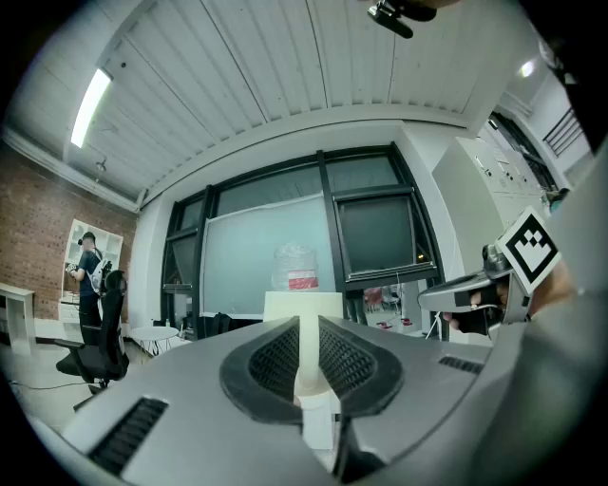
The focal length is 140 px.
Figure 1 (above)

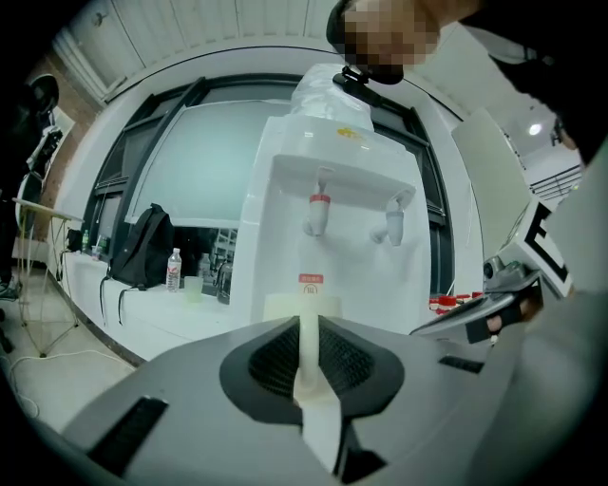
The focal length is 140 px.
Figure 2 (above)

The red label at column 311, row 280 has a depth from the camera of 19 cm.
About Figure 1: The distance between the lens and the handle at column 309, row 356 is 10 cm.
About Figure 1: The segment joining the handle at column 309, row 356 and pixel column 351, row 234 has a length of 139 cm.
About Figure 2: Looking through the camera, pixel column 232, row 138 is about 88 cm away.
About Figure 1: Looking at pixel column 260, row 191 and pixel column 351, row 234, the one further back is pixel column 260, row 191.
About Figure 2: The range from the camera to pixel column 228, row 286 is 55 cm.
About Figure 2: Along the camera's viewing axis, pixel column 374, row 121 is 96 cm out.
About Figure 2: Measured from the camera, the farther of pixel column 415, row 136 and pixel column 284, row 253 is pixel column 415, row 136.
